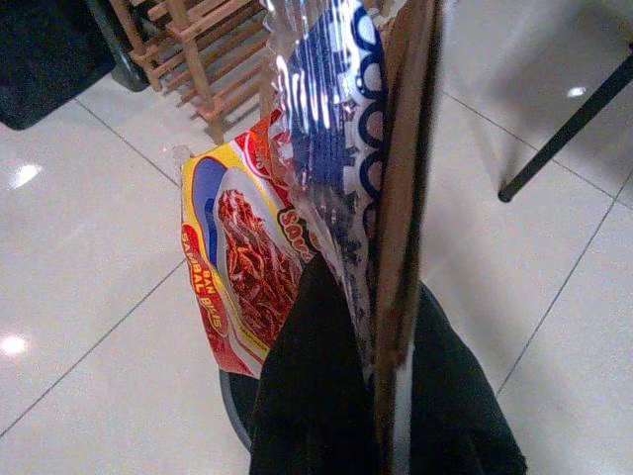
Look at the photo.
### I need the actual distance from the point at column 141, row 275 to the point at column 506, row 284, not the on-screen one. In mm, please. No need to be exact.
658

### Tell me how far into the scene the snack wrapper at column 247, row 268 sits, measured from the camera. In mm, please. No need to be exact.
139

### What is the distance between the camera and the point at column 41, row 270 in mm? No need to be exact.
714

